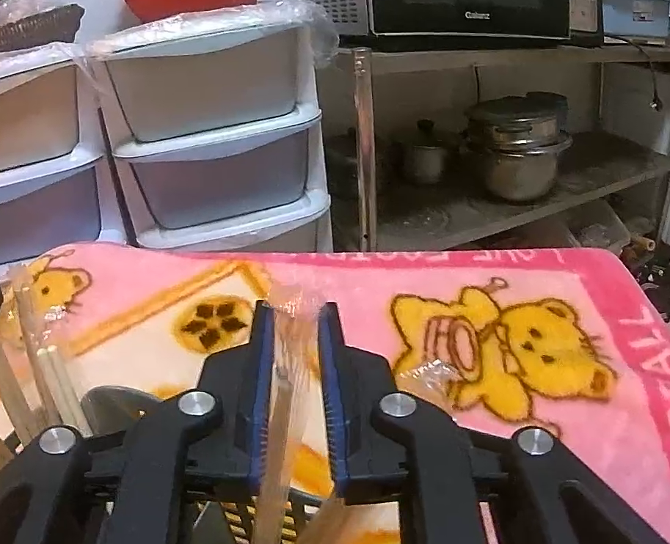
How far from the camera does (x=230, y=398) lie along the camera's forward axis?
8.5 centimetres

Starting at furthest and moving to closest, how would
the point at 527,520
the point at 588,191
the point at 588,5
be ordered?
the point at 588,191 → the point at 588,5 → the point at 527,520

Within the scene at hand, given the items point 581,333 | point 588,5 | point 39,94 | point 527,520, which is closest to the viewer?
point 527,520

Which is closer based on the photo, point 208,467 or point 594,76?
point 208,467

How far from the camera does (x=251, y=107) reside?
652 mm

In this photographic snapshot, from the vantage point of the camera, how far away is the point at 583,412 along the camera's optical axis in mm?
323

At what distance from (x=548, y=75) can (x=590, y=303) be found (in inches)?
45.14

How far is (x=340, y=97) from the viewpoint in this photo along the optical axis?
3.364 ft

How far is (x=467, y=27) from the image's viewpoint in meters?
0.650

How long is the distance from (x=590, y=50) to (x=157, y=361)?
3.334ft

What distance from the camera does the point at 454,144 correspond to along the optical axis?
1.036 meters

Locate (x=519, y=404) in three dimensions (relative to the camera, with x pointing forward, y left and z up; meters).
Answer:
(0.343, -0.154, -0.114)

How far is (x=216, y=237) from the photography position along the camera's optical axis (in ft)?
2.351

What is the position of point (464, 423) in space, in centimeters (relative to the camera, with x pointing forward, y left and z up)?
(33.5, -10.4, -12.2)

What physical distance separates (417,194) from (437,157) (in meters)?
0.105

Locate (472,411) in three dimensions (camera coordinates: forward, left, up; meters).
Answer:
(0.344, -0.112, -0.116)

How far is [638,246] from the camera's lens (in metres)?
1.092

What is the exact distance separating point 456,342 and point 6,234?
2.339 feet

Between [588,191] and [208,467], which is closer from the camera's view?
[208,467]

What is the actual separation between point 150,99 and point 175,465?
25.68 inches

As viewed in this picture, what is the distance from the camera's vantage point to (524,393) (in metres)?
0.353

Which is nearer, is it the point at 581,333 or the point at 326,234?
the point at 581,333

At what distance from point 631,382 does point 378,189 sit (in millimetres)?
778
